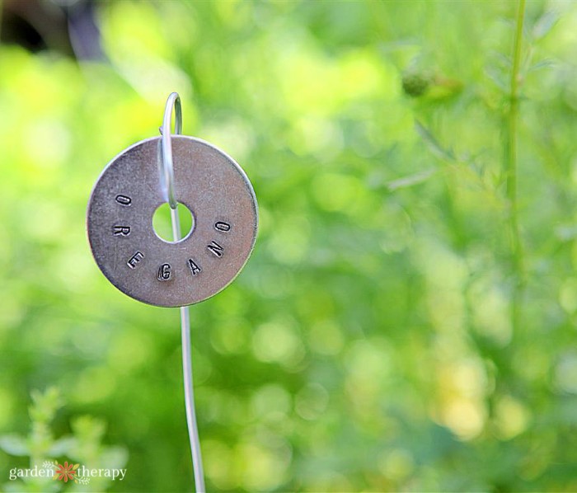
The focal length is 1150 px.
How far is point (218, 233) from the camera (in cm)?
26.2
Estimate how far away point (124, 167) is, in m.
0.26
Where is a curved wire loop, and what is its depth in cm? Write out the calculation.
Position in the image: (168, 146)
Edges: (171, 208), (172, 92)
Span in pixels = sqrt((172 - 171)**2 + (208 - 92)**2) = 116 px
Actual span ~ 2.5 cm
Depth = focal length * actual span / span in pixels = 1150 * 2.5 / 116 = 24.8 cm
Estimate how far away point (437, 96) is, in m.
0.36
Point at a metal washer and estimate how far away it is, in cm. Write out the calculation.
Position in the image: (189, 254)
Edges: (93, 251), (253, 194)
Span in pixels = sqrt((253 - 93)**2 + (251 - 194)**2) = 170 px
Actual span ~ 3.8 cm
Depth = focal length * actual span / span in pixels = 1150 * 3.8 / 170 = 25.7 cm
